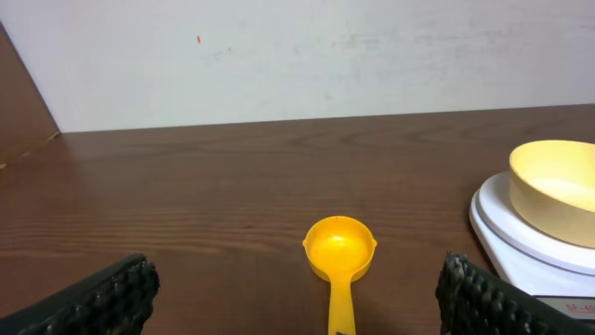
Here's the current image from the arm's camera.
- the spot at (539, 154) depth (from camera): 30.2 centimeters.
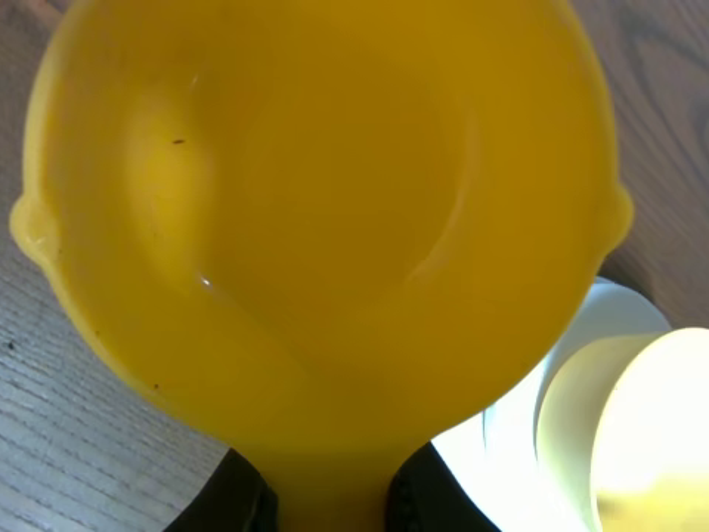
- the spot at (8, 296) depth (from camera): 18.5 centimeters.
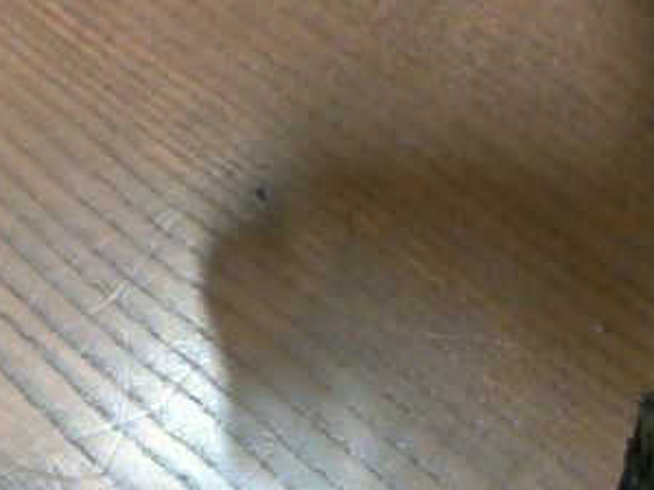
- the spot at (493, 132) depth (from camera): 14.4 centimeters.
